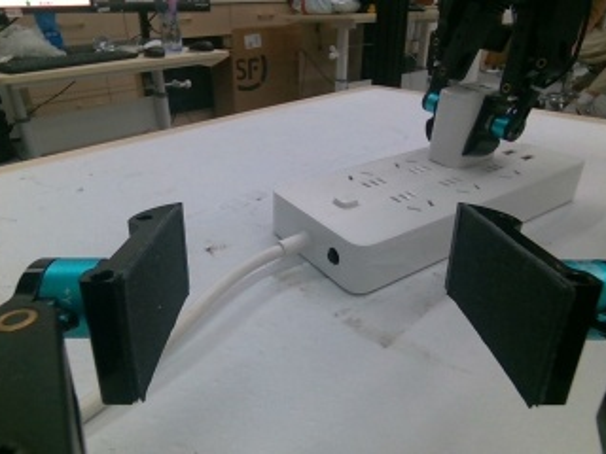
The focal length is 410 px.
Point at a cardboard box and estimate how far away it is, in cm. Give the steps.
Position in the image: (256, 78)
Opposite edges: (212, 72), (297, 67)
Size in pixels = √((297 - 212)² + (72 - 67)²) = 85 px
Physical size ≈ 60.5 cm
Depth = focal length × physical size / size in pixels = 410 × 60.5 / 85 = 291.8 cm
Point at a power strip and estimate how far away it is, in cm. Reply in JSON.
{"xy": [372, 212], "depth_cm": 22.2}
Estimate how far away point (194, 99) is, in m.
2.822
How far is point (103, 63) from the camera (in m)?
1.395
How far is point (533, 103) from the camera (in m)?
0.247
